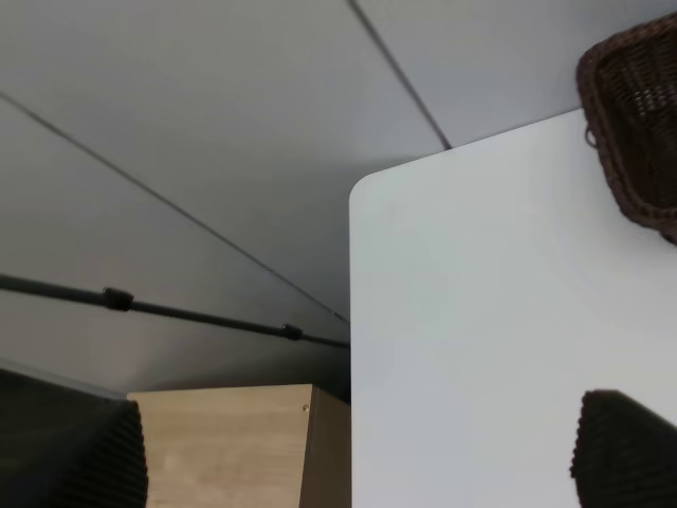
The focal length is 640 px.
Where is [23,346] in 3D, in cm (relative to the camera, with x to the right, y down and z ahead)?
(-47.8, 14.5, 98.9)

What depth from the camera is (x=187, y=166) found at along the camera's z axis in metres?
0.69

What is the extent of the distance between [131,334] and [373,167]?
50.8 cm

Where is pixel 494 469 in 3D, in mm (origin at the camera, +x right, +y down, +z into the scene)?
(132, 184, 547)

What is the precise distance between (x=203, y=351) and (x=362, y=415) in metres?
0.53

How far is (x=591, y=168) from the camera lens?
2.042ft

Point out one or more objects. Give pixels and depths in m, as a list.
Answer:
- wooden cabinet [238,445]: 0.987 m

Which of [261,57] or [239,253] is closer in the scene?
[261,57]

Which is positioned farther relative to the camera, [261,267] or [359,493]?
[261,267]

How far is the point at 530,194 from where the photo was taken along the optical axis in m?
0.64

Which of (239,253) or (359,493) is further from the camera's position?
(239,253)

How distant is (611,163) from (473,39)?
159 millimetres

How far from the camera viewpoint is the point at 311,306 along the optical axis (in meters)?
1.02

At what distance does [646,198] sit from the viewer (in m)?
0.54

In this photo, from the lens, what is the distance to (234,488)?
37.51 inches

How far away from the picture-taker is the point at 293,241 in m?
0.85

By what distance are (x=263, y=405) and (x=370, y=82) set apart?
1.904ft

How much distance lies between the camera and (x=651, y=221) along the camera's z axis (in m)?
0.47
